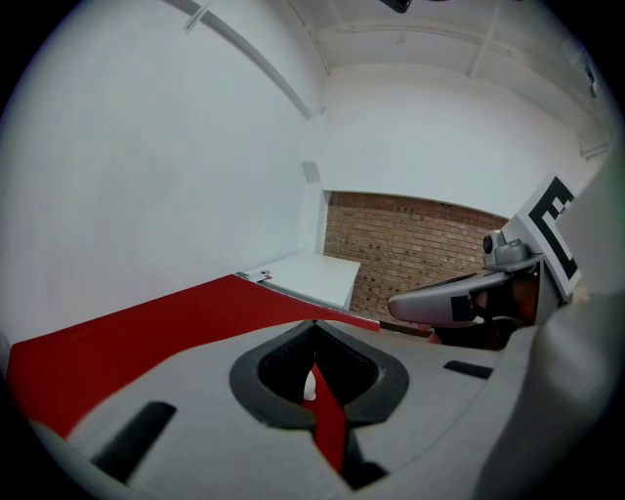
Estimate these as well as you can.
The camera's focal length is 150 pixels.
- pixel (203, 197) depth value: 0.584 metres
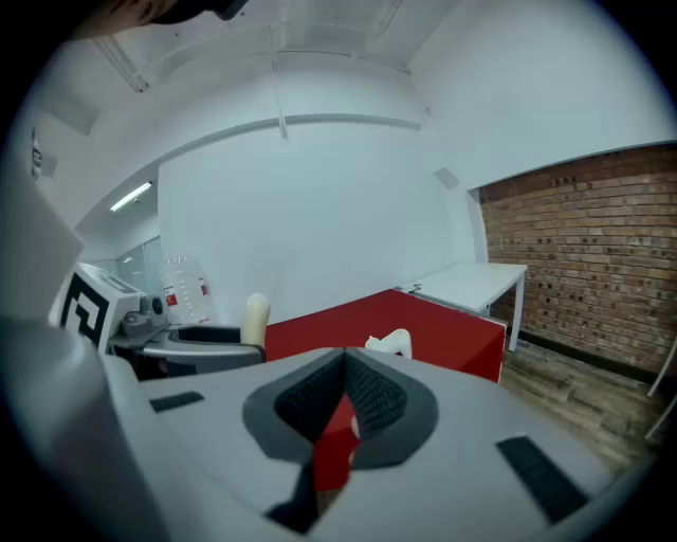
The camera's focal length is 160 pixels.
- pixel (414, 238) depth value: 1.224 metres
